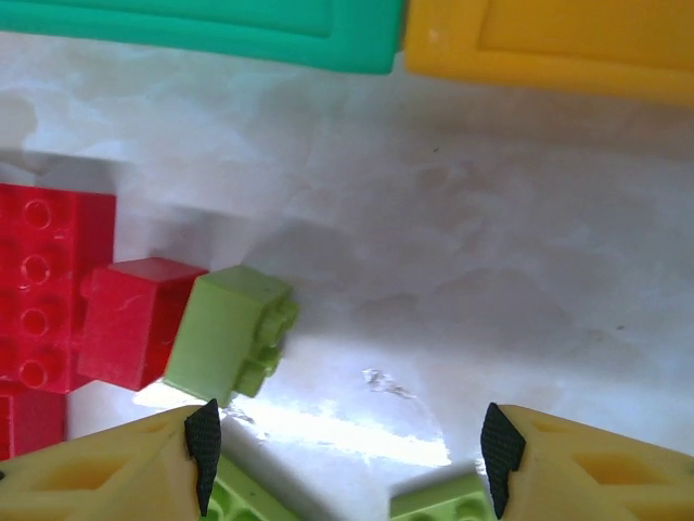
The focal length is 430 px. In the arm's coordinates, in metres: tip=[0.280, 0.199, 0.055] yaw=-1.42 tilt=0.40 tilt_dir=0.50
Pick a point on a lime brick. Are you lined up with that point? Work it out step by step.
Lime brick: at (233, 331)
Going straight down, the gripper lands at: (369, 362)
Offset right in the image ≈ -0.034 m
Offset up in the image ≈ 0.016 m
Image right, in the arm's axes = (cos(yaw), sin(yaw)) = (cos(-1.42), sin(-1.42)) = (0.150, -0.989)
Image up, in the arm's axes = (-sin(yaw), cos(yaw)) = (0.989, 0.150)
Move = offset right × image right + offset up × image up = -0.034 × (0.150, -0.989) + 0.016 × (0.989, 0.150) = (0.011, 0.036) m
Target = tip + move = (0.280, 0.199) + (0.011, 0.036) = (0.291, 0.235) m
Distance to move = √(0.011² + 0.036²) = 0.038 m
Lined up (within 0.02 m)? 0.038 ≥ 0.02, so no
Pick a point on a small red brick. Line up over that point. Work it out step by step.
Small red brick: at (136, 321)
Going straight down, the gripper lands at: (369, 362)
Offset right in the image ≈ -0.060 m
Offset up in the image ≈ 0.018 m
Image right, in the arm's axes = (cos(yaw), sin(yaw)) = (cos(-1.42), sin(-1.42)) = (0.150, -0.989)
Image up, in the arm's axes = (-sin(yaw), cos(yaw)) = (0.989, 0.150)
Move = offset right × image right + offset up × image up = -0.060 × (0.150, -0.989) + 0.018 × (0.989, 0.150) = (0.009, 0.062) m
Target = tip + move = (0.280, 0.199) + (0.009, 0.062) = (0.289, 0.261) m
Distance to move = √(0.009² + 0.062²) = 0.063 m
Lined up before the move (within 0.02 m)? 0.063 ≥ 0.02, so no
